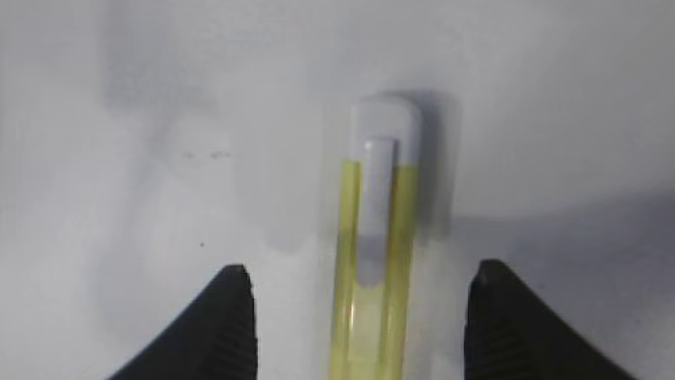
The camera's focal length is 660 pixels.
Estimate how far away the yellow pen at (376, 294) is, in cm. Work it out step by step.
Physical span ≈ 1.5 cm
Edge pixels: (334, 292), (407, 296)
Span in pixels = √((407 − 334)² + (296 − 292)²) = 73 px
Distance from the camera = focal length × physical span ÷ span in pixels = 660 × 1.5 ÷ 73 = 13.6 cm
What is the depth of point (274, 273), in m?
0.14
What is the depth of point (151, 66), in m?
0.14
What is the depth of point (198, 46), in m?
0.14
